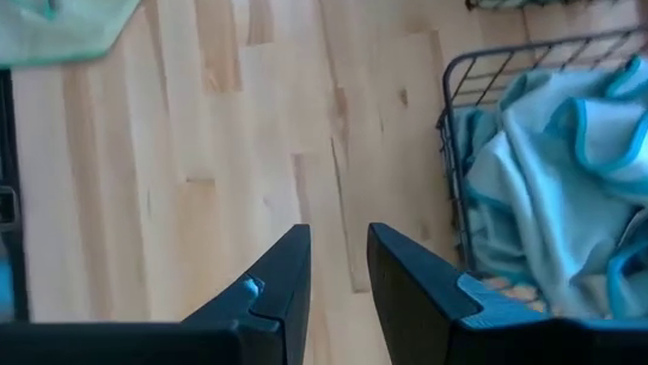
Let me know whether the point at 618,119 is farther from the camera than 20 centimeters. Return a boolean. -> true
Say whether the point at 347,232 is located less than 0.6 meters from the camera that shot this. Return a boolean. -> true
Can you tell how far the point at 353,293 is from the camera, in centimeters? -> ~41.2 centimeters
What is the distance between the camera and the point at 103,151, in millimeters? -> ~434 millimeters
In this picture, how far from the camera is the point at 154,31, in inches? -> ~17.3 inches
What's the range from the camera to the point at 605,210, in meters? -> ~0.284 meters
